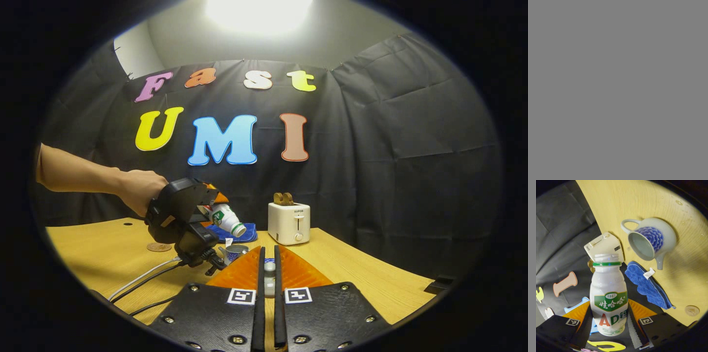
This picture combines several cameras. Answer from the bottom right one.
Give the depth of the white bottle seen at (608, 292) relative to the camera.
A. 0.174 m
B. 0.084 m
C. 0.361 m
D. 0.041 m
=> B
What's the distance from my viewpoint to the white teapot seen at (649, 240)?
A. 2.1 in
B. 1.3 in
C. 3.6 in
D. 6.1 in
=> C
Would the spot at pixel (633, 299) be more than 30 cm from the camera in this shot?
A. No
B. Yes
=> B
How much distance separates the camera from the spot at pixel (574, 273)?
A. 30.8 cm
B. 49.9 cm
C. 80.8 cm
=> B
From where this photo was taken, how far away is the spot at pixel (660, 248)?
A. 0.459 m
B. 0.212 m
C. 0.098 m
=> C
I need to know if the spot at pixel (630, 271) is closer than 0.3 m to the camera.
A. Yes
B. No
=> B
